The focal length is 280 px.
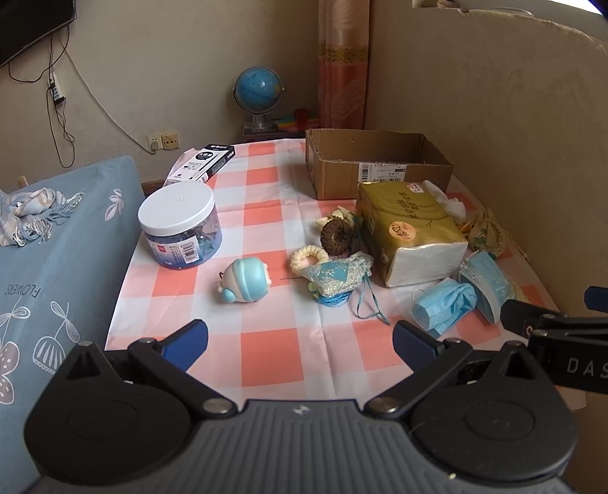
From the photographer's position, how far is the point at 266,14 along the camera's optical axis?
36.30 inches

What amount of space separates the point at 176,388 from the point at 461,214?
15.98 inches

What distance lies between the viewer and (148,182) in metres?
1.417

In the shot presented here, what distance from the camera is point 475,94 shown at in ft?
1.277

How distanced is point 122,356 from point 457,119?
626mm

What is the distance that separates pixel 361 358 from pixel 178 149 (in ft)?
4.734

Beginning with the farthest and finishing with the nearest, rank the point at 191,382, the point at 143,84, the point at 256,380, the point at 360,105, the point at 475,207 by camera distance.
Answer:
the point at 143,84 > the point at 360,105 > the point at 475,207 > the point at 256,380 > the point at 191,382

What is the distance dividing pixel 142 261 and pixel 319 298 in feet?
0.787

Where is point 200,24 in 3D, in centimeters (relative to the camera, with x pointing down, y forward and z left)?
(-104.9, 89.7, 45.5)

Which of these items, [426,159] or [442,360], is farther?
[426,159]

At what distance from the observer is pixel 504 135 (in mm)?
348

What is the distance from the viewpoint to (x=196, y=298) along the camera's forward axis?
30.0 centimetres

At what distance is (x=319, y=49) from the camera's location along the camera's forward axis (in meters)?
0.864

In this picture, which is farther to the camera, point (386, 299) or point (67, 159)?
point (67, 159)

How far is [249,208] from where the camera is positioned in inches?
16.42

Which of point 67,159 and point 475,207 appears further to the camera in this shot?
point 67,159

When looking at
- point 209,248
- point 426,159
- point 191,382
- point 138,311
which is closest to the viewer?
point 191,382

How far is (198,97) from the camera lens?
3.783ft

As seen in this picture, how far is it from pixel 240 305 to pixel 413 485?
271 millimetres

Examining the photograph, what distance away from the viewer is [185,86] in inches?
43.32

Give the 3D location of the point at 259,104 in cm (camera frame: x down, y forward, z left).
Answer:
(-64.3, 107.2, 17.7)

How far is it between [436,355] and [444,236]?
222mm

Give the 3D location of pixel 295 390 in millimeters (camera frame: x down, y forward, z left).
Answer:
(117, 226, 4)
